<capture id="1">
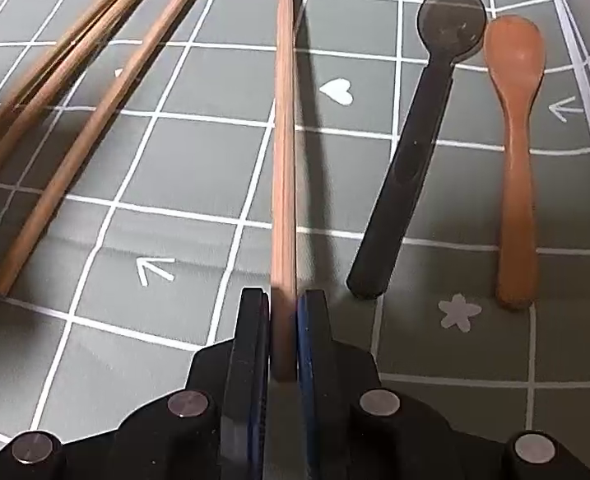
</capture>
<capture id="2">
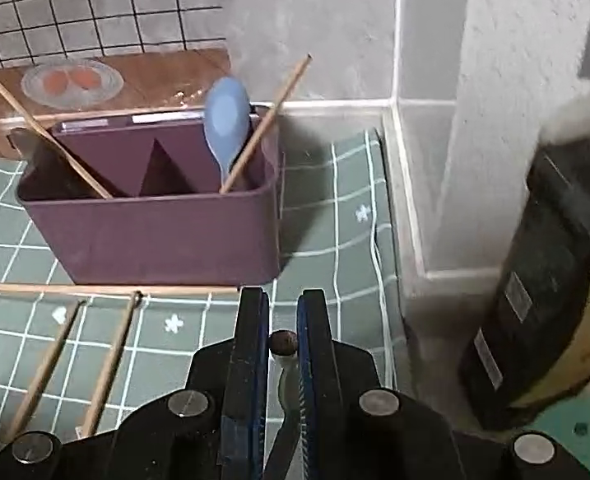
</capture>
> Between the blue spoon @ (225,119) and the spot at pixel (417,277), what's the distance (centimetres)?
17.3 cm
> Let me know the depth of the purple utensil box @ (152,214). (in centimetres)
32.9 cm
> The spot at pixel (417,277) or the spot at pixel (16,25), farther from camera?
the spot at pixel (16,25)
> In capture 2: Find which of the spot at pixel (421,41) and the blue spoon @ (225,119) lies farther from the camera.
the blue spoon @ (225,119)
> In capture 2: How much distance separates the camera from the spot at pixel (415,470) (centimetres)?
6.7 cm
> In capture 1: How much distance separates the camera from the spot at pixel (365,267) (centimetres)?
16.3 cm
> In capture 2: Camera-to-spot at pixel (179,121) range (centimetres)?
36.7 cm
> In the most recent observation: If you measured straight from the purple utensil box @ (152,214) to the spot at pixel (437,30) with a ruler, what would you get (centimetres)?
21.3 cm
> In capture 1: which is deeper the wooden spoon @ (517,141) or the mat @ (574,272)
the wooden spoon
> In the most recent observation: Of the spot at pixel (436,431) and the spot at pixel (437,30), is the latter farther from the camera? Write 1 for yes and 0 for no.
1
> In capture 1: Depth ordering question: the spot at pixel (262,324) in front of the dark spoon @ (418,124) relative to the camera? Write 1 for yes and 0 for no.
1
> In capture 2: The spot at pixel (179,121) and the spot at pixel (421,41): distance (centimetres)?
18.6 cm
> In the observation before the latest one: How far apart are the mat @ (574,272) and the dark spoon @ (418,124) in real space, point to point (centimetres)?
8.3 cm
